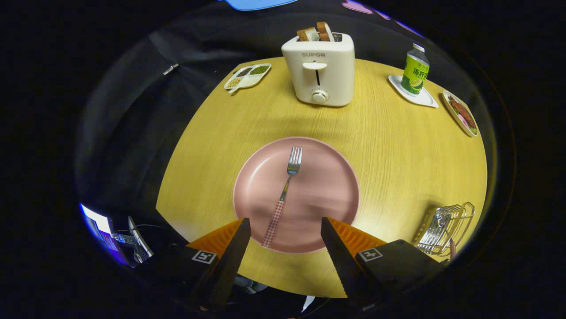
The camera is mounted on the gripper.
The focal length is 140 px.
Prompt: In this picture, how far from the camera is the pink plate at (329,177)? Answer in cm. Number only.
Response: 22.6

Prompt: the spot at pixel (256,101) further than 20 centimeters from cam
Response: Yes.

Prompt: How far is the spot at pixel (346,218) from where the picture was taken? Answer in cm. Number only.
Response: 18.9

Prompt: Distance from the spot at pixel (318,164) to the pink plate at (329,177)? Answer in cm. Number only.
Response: 3.1

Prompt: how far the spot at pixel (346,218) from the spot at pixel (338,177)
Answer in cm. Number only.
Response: 7.6

